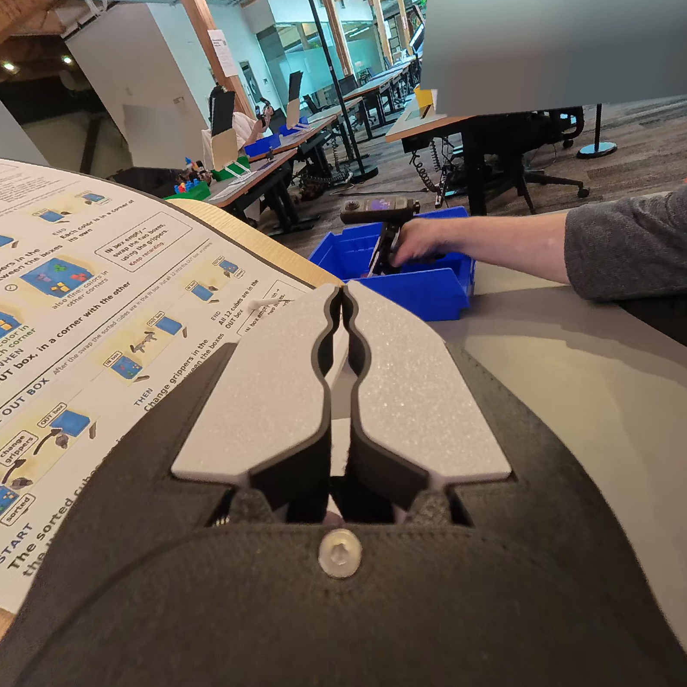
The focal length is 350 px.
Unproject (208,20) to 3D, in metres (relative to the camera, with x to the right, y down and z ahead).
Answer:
(-1.462, -3.504, 3.461)

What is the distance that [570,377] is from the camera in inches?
16.19

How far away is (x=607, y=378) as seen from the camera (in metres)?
0.395

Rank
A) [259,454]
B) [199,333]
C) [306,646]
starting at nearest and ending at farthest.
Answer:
[306,646]
[259,454]
[199,333]

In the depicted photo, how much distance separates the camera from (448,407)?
0.254 ft

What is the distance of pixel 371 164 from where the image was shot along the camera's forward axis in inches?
177.91

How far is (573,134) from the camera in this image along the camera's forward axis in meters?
1.859

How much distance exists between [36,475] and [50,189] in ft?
0.884

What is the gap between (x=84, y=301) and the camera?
247 mm

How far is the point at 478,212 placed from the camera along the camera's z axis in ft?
5.976

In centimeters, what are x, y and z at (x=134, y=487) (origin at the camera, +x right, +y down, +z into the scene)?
(-3.7, 2.5, 6.3)

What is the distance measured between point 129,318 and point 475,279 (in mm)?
541

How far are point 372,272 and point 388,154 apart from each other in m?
4.777

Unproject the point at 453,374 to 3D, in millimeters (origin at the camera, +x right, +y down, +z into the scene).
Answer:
(27, 7, 85)

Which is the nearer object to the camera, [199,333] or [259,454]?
[259,454]

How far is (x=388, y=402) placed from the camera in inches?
3.08

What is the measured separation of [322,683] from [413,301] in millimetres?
524

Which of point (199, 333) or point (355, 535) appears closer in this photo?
point (355, 535)

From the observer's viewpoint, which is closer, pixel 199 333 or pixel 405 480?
pixel 405 480

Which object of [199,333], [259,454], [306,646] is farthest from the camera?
[199,333]

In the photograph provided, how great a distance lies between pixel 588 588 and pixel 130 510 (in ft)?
0.231

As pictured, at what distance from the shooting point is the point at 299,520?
1.165 ft

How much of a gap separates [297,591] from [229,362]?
0.177 ft
